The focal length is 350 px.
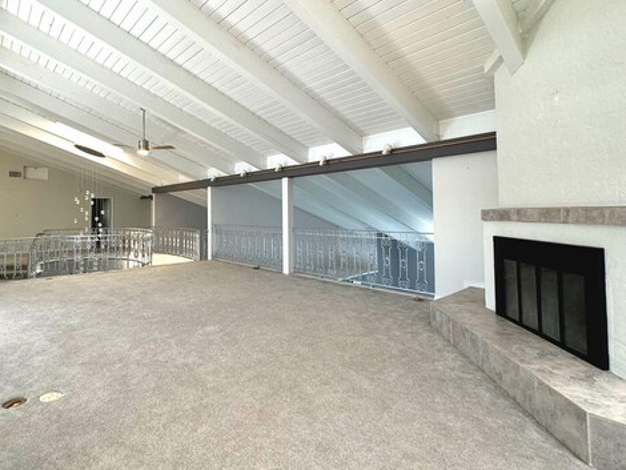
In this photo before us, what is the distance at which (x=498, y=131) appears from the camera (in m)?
3.67

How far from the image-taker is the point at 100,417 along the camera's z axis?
2.10 m

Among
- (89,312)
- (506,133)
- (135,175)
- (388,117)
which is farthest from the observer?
(135,175)

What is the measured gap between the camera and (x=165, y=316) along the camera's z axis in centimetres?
412

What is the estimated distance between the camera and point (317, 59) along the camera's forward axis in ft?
13.4

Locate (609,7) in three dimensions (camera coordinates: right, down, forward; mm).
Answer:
(1818, -1429, 2313)

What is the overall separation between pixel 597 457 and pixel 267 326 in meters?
2.64

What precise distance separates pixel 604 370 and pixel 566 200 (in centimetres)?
112

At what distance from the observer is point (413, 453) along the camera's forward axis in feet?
6.58

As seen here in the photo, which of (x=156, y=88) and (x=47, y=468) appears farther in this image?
(x=156, y=88)

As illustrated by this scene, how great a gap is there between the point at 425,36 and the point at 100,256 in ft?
27.3

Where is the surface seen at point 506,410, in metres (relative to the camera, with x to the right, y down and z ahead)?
(1.17, 1.07, 2.46)

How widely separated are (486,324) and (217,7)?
3.99m

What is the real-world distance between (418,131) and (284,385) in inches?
147

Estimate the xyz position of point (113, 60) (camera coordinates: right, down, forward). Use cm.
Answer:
(-295, -258, 464)

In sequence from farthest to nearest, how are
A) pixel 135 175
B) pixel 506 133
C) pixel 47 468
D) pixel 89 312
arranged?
pixel 135 175 → pixel 89 312 → pixel 506 133 → pixel 47 468

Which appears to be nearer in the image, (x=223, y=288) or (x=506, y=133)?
(x=506, y=133)

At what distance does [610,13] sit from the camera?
2.31 m

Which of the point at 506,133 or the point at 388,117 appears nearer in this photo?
the point at 506,133

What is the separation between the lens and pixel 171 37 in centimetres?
398

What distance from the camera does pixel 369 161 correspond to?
5.78 meters

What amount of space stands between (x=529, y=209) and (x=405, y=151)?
254 cm

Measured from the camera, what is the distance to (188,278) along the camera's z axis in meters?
6.52
